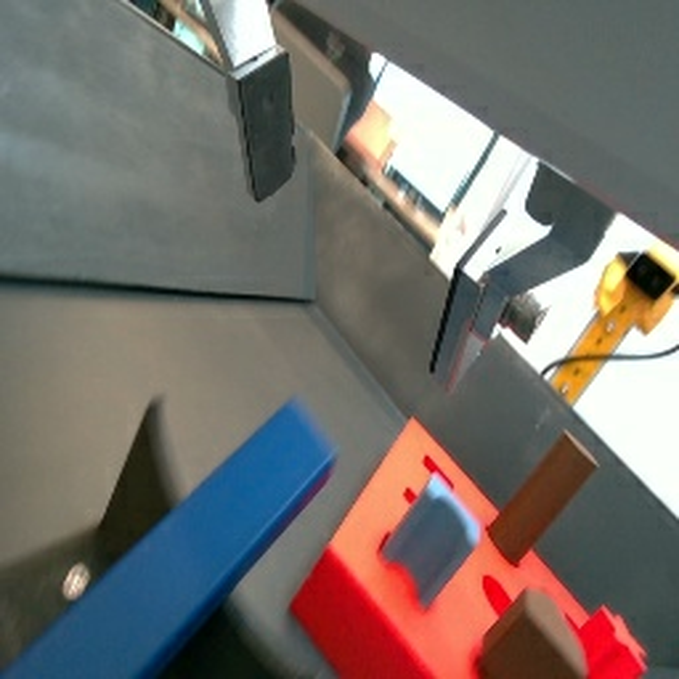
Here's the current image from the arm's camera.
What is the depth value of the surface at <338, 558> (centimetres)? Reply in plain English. That's 24.8 cm.
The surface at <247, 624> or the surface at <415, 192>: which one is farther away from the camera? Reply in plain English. The surface at <415, 192> is further away.
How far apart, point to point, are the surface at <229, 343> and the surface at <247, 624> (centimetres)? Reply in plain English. Best guess: 27.3 cm.
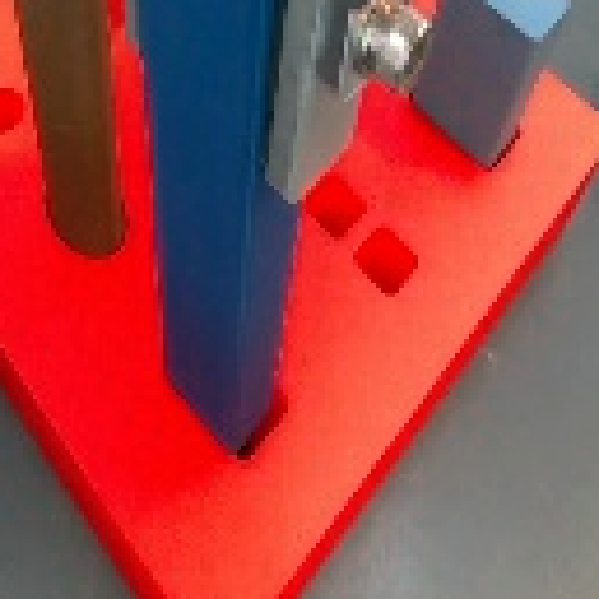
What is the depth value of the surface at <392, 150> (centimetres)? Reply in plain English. That's 29.5 cm.
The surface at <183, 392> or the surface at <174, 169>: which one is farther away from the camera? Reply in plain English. The surface at <183, 392> is further away.
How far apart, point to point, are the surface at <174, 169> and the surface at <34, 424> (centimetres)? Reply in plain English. Best guess: 12.2 cm.
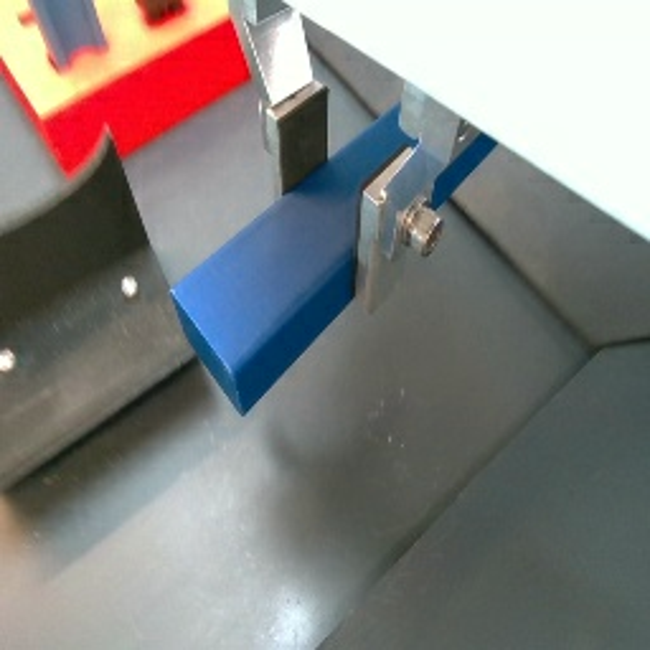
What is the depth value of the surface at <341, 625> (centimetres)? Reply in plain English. That's 17.5 cm.
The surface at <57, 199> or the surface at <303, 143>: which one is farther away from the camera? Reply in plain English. The surface at <57, 199> is further away.
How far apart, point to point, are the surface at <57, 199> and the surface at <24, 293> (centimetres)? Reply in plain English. Best guess: 5.3 cm.
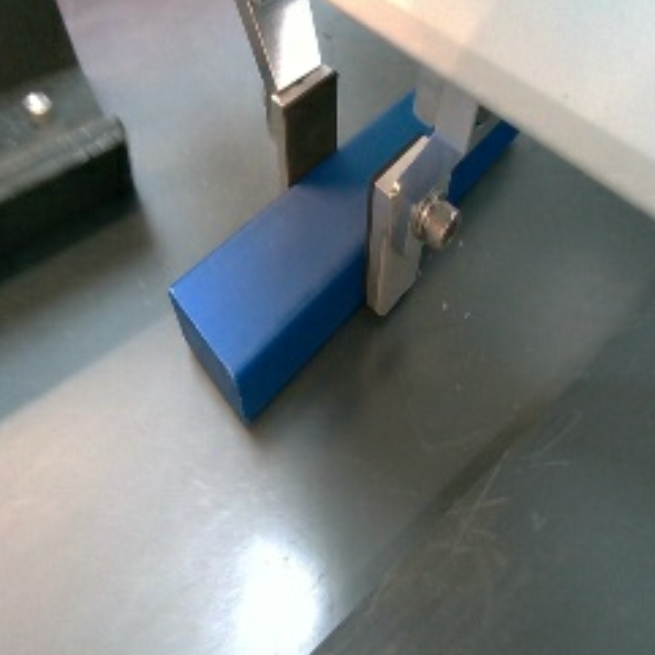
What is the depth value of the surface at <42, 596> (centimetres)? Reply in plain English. That's 10.4 cm.
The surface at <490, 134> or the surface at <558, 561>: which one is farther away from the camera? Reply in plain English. The surface at <490, 134> is further away.
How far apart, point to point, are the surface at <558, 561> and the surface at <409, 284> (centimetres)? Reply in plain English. Best guess: 7.7 cm.
